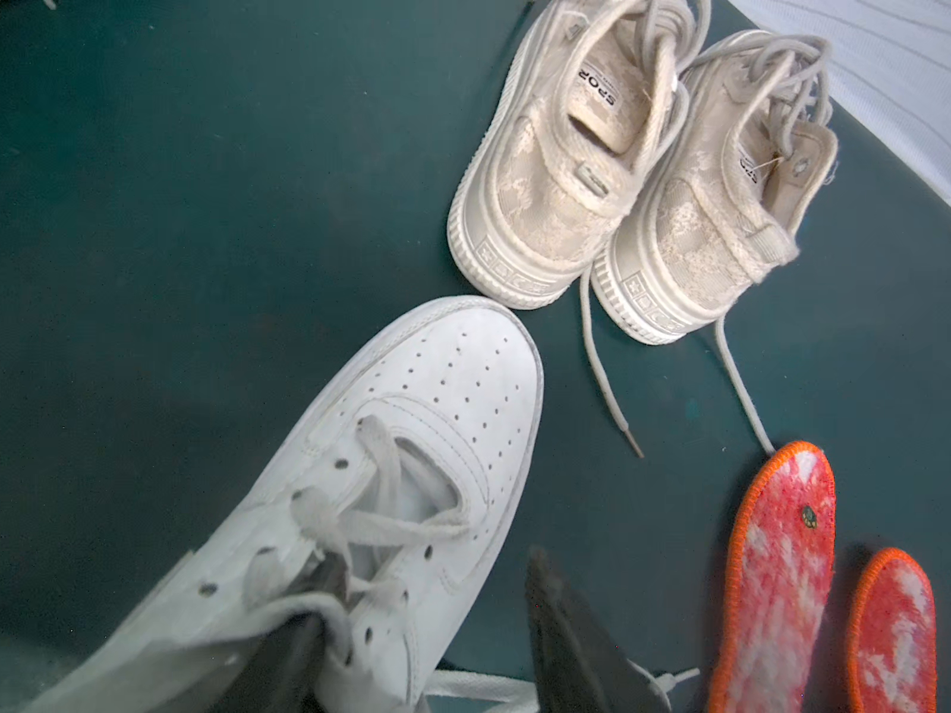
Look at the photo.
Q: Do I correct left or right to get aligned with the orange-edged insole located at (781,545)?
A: right
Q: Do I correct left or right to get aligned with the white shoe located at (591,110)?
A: right
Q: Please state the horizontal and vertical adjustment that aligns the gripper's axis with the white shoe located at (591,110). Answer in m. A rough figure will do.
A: right: 0.08 and up: 0.10
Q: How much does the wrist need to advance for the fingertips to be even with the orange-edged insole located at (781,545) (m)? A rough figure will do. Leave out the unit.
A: 0.11
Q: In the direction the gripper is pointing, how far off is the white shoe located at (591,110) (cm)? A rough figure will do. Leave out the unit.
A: 16
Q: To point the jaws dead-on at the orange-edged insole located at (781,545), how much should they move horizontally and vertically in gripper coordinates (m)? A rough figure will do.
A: right: 0.22 and down: 0.12
